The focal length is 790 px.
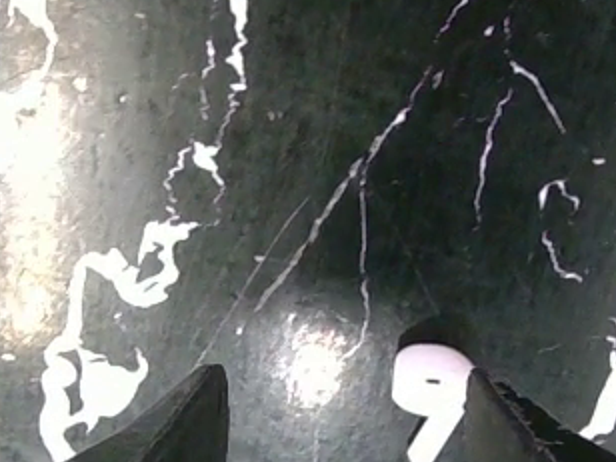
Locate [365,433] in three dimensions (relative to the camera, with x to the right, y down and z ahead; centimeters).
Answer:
(1.3, 4.7, 17.9)

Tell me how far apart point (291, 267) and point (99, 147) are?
47 millimetres

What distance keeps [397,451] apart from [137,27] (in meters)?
0.108

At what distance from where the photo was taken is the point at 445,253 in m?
0.165

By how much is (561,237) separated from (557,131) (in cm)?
2.2

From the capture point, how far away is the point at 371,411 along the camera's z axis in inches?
6.99

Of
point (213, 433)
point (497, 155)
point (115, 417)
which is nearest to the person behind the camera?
point (213, 433)

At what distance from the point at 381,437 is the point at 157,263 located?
6.5 cm

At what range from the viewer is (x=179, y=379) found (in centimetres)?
17.9

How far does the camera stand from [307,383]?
17.7cm

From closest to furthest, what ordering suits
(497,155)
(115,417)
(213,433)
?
(213,433), (497,155), (115,417)

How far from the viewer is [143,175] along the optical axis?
0.543ft

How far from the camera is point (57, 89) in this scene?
0.530 feet

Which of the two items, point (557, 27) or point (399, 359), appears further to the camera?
point (399, 359)

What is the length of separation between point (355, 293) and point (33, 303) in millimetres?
72

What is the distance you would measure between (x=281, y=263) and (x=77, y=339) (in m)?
0.051

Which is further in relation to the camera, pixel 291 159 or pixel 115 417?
pixel 115 417

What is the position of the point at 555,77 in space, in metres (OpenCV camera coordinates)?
(0.048, -0.030, 0.152)

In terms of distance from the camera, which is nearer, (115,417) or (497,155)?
(497,155)

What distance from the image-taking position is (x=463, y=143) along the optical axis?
15.7cm

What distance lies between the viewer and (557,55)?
0.494 ft

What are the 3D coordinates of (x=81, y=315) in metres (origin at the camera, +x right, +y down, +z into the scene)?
(-0.050, 0.019, 0.177)

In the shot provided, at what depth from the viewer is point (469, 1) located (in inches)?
5.88
